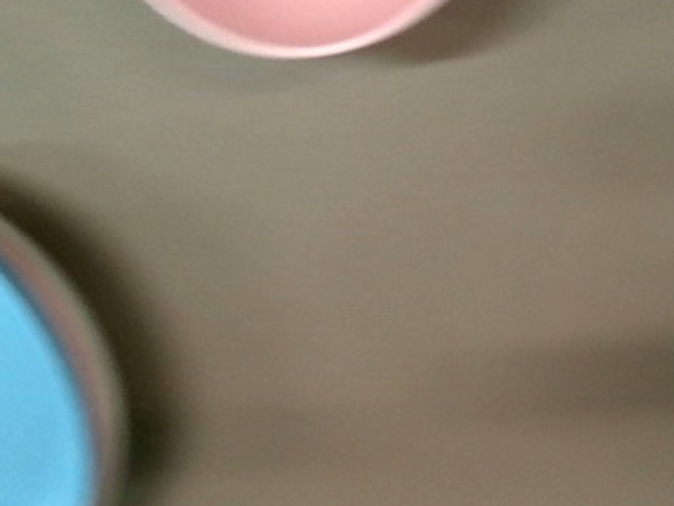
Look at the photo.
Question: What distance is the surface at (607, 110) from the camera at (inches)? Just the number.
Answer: 10.6

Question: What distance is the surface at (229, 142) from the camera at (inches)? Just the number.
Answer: 12.5

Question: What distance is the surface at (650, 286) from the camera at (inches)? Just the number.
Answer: 11.0

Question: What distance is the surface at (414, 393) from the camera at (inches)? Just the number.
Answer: 12.6

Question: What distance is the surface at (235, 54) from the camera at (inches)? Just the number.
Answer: 12.1

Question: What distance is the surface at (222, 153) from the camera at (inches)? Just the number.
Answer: 12.6

